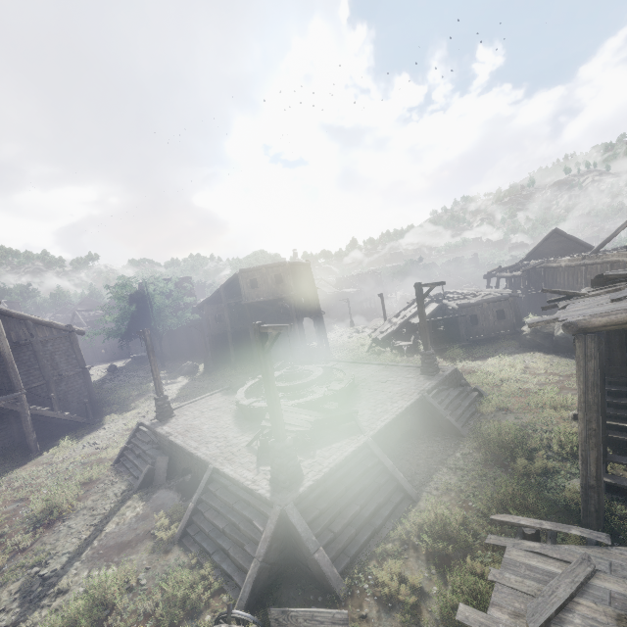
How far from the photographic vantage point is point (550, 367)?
18.4 meters

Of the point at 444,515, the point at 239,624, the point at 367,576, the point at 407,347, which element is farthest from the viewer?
the point at 407,347

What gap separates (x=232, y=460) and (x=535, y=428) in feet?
38.8

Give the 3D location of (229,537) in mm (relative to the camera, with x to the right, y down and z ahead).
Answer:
(-2353, 6287, 8805)

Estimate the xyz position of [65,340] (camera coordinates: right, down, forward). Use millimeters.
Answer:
(-18307, 1986, 23109)

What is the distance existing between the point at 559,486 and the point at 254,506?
353 inches

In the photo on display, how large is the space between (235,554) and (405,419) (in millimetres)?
7417

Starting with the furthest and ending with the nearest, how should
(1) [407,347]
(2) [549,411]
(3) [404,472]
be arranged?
1. (1) [407,347]
2. (2) [549,411]
3. (3) [404,472]

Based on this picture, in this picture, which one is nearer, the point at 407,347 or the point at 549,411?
the point at 549,411

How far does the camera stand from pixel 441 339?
28.7 meters

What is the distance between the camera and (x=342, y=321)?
64500 millimetres

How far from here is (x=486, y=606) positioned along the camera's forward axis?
6.02 metres

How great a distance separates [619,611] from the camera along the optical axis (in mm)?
4672

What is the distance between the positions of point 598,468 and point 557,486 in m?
2.51

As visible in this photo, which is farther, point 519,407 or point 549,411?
point 519,407

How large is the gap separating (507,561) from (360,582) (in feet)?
11.2

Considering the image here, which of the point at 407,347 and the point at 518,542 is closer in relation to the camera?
the point at 518,542

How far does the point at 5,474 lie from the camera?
16281 millimetres

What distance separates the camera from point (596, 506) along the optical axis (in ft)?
24.7

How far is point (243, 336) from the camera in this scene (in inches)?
1423

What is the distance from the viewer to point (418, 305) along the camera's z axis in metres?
16.1

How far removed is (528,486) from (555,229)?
1448 inches

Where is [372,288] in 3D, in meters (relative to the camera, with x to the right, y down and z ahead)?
(15.10, -6.37, 79.88)
